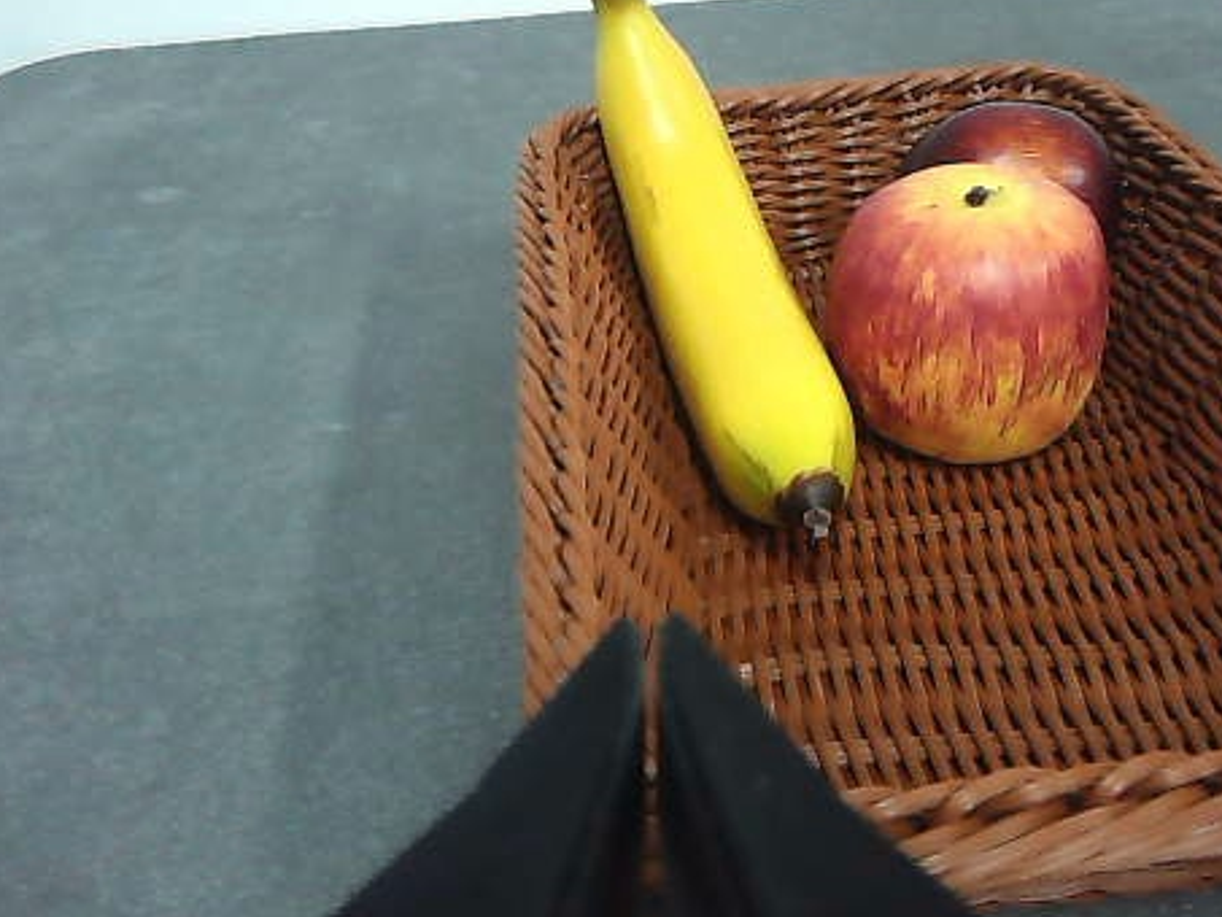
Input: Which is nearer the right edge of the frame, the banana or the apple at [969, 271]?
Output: the apple
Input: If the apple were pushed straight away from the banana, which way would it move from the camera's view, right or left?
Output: right
